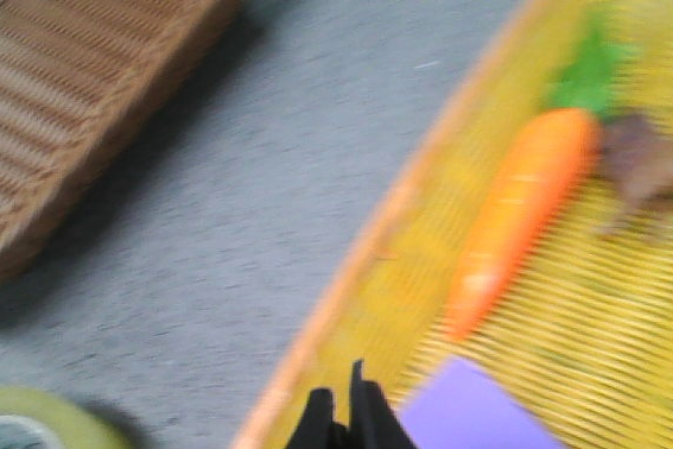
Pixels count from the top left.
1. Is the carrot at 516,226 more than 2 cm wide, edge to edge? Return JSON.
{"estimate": true}
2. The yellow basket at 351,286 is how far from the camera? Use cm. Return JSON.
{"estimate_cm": 27.9}
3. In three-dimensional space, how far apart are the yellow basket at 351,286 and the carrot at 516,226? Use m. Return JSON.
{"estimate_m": 0.103}
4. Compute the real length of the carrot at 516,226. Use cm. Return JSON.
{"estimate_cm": 17.4}
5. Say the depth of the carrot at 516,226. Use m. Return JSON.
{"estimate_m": 0.317}
